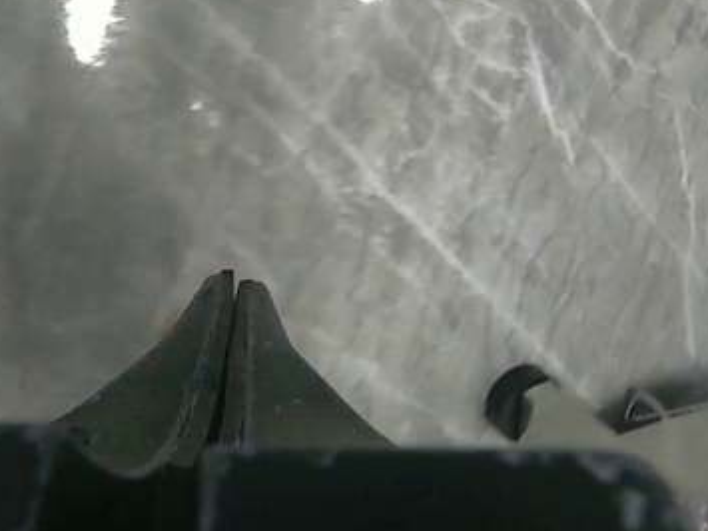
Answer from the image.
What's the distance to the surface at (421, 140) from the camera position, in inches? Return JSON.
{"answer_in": 7.6}
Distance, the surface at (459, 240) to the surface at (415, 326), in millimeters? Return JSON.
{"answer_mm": 26}
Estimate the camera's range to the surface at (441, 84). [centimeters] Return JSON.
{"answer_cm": 19.0}
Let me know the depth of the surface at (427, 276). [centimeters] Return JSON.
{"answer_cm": 21.2}
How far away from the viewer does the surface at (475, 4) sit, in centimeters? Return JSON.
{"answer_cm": 18.5}
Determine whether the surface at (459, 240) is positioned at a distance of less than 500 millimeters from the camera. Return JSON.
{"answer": true}
